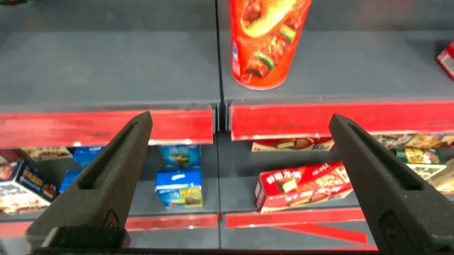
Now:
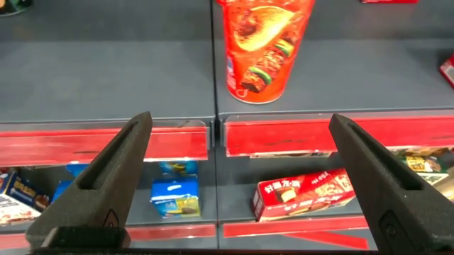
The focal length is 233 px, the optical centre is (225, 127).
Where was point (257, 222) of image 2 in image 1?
[258, 212]
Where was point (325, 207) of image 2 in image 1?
[326, 198]
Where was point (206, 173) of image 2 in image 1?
[208, 165]
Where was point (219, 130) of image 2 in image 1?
[224, 115]
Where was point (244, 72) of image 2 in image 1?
[248, 58]
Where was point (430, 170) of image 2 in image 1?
[429, 162]
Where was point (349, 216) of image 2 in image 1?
[348, 208]
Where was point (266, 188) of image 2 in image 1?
[268, 179]
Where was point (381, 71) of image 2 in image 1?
[381, 60]
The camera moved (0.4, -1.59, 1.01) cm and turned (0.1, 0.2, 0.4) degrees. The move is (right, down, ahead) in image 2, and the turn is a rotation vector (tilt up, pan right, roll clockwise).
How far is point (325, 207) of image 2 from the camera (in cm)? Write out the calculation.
In image 1: (326, 198)
Lens distortion: small
With the camera's turn undone = (326, 198) rotated by (-0.1, -0.2, -0.4) degrees = (326, 198)
Disparity in y = 198 - 207 = -9 px, too small to triangulate
Estimated depth ≈ 49.5 cm
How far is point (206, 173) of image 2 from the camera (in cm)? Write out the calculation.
In image 1: (208, 165)
Lens distortion: small
With the camera's turn undone = (208, 165) rotated by (-0.1, -0.2, -0.4) degrees = (207, 166)
Disparity in y = 166 - 173 = -7 px, too small to triangulate
Estimated depth ≈ 55.4 cm
